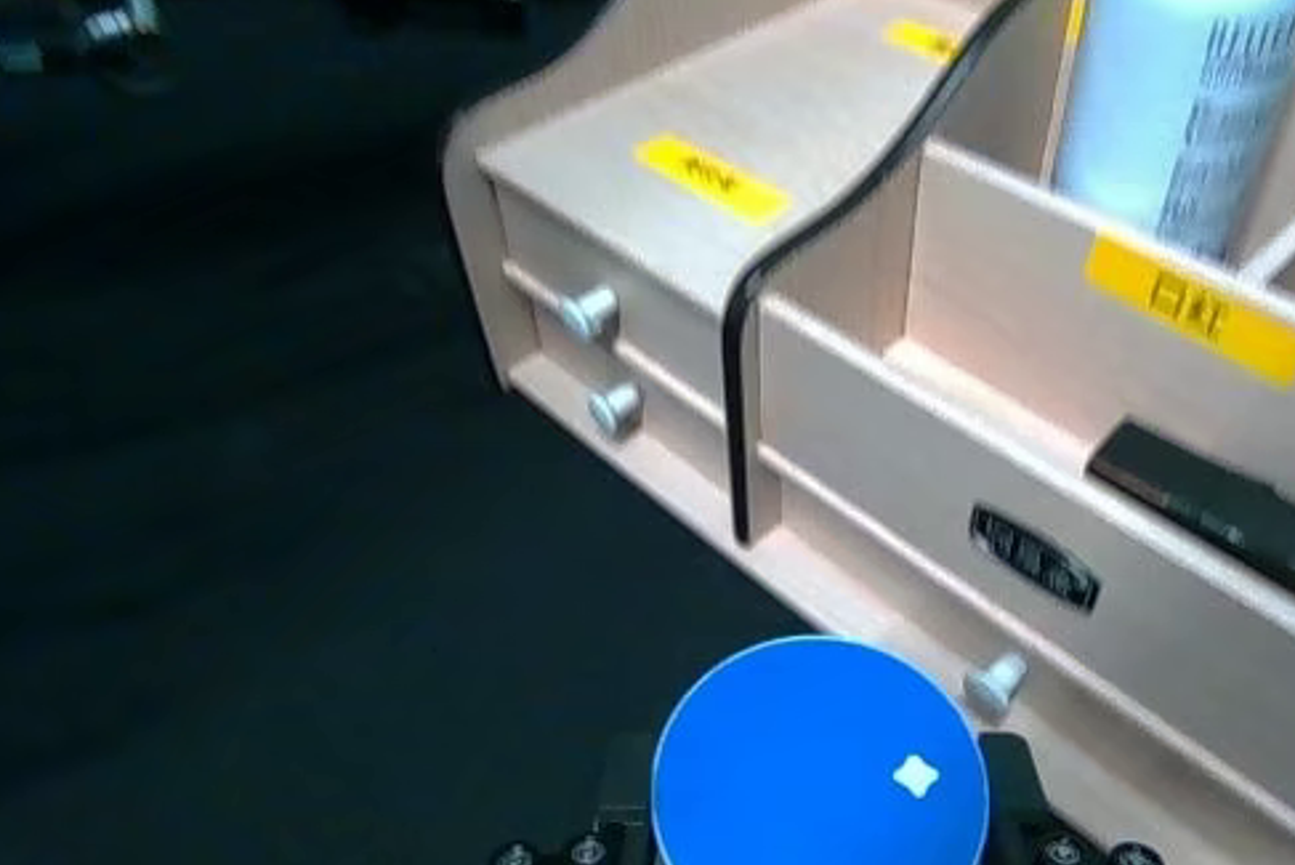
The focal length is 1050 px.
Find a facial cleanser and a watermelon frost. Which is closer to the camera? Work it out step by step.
Facial cleanser: at (1216, 41), depth ≈ 19.8 cm
Watermelon frost: at (817, 794), depth ≈ 14.5 cm
Depths: 14.5 < 19.8
Closer: watermelon frost
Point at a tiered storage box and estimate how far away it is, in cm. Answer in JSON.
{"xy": [727, 105], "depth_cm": 30.8}
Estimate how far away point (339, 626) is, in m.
0.281
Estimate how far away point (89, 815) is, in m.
0.246
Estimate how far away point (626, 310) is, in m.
0.280
